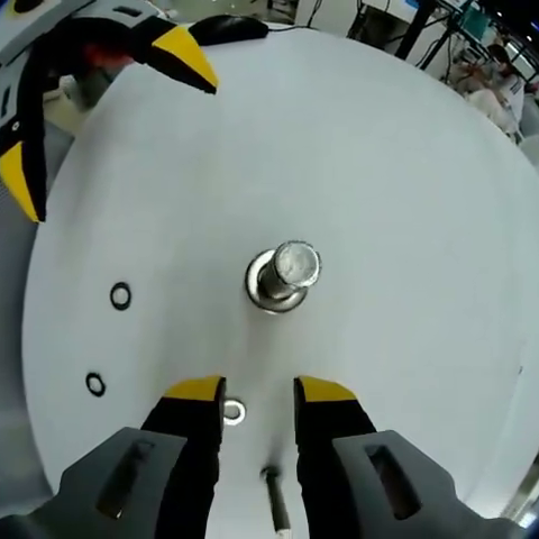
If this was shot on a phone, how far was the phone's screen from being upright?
approx. 78°

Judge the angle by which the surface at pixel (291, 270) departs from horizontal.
approx. 6°

